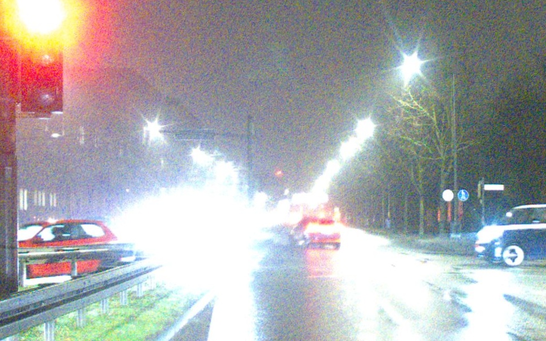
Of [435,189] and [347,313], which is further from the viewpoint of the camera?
[435,189]

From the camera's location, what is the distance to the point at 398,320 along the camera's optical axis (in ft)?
45.6

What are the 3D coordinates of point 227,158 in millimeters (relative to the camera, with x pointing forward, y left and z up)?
(42309, 2097, 511)

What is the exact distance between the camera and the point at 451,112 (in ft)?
186

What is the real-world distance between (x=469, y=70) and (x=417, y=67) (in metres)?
4.30

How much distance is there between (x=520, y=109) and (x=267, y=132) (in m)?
37.4

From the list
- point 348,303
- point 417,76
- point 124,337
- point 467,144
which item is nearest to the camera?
point 124,337

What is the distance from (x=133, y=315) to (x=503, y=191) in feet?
119

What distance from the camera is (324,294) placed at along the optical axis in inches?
691

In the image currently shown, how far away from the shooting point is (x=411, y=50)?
2317 inches

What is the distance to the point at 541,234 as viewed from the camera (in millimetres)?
27490

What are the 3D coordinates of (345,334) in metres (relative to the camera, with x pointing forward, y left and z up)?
(12.41, -1.00, -2.15)

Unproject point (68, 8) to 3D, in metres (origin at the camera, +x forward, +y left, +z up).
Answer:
(8.92, 1.95, 1.46)

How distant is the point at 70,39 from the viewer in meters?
8.82

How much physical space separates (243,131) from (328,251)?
7017 mm

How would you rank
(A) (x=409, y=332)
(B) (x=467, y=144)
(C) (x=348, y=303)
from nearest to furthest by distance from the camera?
(A) (x=409, y=332) → (C) (x=348, y=303) → (B) (x=467, y=144)

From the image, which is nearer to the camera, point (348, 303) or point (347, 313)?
point (347, 313)

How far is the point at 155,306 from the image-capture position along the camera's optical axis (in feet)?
44.3

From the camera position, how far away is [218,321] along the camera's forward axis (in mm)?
13528

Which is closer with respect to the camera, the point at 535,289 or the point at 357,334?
the point at 357,334

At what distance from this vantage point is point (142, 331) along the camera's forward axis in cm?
1091

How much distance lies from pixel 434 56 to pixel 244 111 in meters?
20.3

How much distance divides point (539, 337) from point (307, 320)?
3.66m
